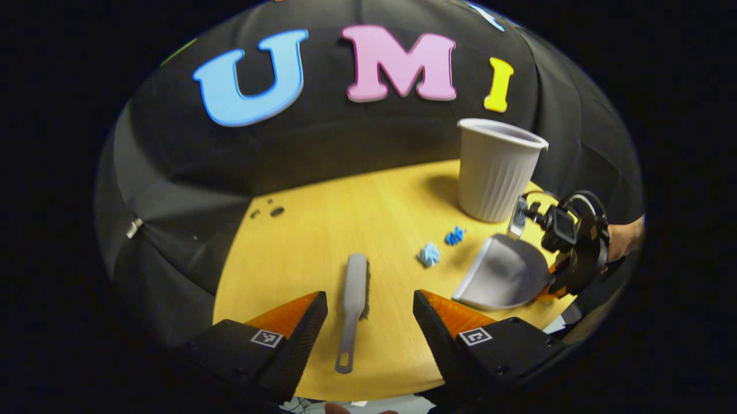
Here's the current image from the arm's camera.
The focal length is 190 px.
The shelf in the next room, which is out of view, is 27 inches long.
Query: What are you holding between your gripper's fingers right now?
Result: Nothing
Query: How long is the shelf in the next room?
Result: 27 inches
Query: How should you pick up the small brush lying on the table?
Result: Grip it by its handle
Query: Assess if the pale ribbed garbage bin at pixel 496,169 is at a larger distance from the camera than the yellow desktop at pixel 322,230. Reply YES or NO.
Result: NO
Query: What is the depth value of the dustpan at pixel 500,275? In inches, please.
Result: about 11.3 in
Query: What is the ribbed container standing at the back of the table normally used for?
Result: Holding rubbish
